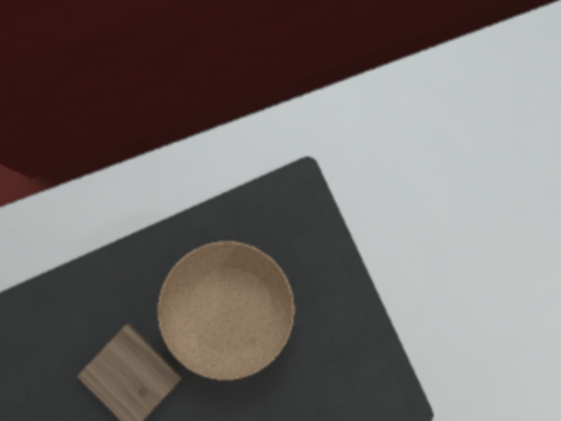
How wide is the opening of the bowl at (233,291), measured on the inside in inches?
6
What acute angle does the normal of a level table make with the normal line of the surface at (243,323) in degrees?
0
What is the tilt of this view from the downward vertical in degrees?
8
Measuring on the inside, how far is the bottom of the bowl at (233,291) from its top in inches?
2
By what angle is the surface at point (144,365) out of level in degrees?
0
